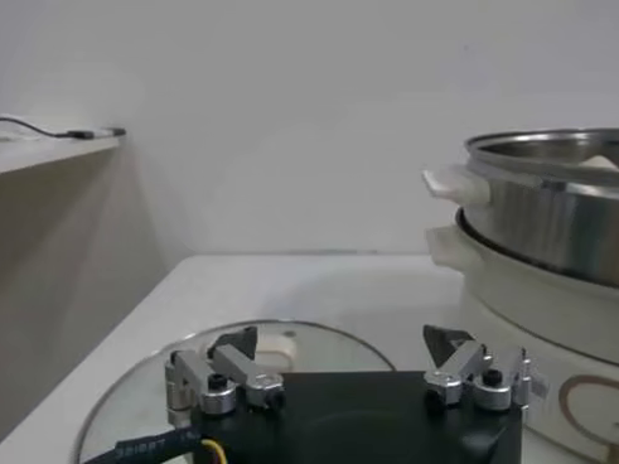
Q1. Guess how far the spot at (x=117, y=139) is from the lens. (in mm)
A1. about 682mm

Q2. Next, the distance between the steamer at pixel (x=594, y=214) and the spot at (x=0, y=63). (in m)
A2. about 0.844m

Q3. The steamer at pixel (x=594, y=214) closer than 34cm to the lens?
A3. yes

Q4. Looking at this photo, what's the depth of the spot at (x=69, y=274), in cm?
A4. about 78.5cm

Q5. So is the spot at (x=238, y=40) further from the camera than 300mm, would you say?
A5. yes

